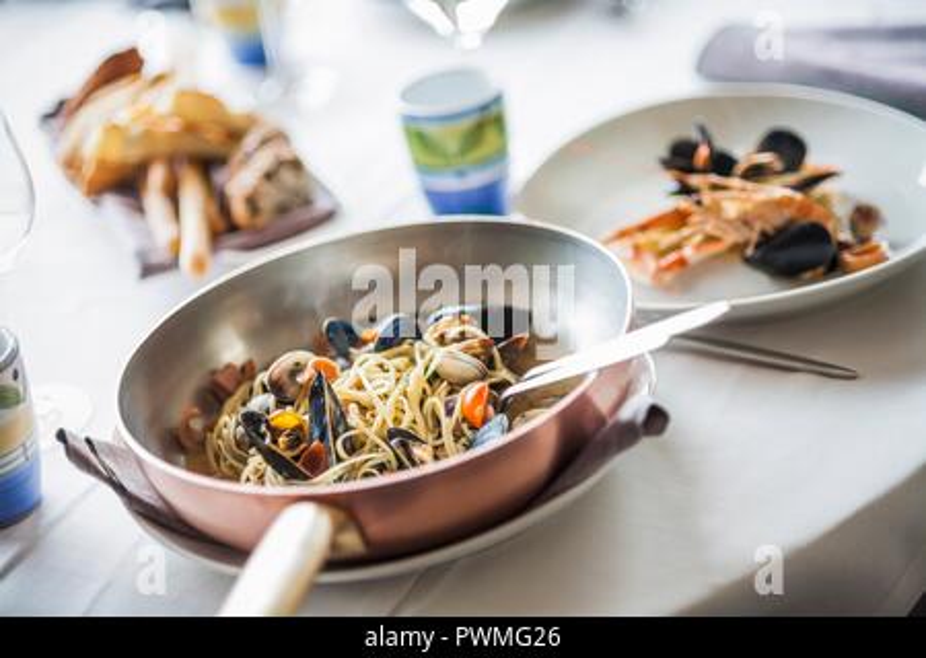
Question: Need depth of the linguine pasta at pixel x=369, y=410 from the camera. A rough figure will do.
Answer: Its depth is about 93 centimeters.

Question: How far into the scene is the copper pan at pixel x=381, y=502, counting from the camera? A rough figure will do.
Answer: It's roughly 79 centimeters from the lens.

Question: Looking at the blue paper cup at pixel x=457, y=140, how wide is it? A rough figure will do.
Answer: Maybe 7 centimeters.

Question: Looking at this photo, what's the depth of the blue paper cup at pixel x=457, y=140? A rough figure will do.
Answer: About 115 centimeters.

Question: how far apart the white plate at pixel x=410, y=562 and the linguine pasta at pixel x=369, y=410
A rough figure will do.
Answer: My estimate is 13 centimeters.

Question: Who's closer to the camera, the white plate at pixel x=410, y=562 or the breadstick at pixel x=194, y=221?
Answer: The white plate is nearer.

